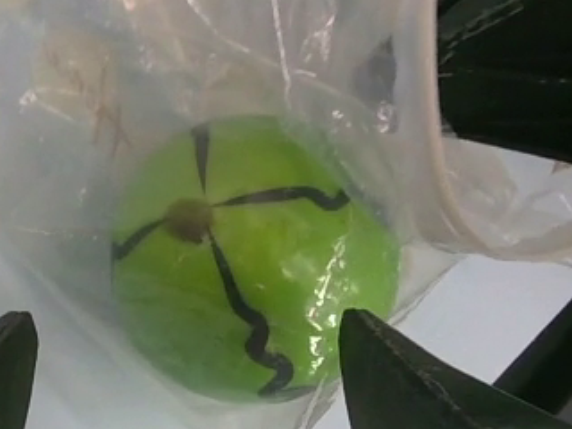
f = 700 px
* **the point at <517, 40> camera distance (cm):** 16
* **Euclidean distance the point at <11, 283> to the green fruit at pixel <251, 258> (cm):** 9
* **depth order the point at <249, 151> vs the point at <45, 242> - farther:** point at <45, 242>
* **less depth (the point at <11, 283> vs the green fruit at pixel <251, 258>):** green fruit at pixel <251, 258>
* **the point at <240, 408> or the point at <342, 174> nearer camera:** point at <342, 174>
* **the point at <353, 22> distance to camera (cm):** 26
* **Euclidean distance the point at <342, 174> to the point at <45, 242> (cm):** 9
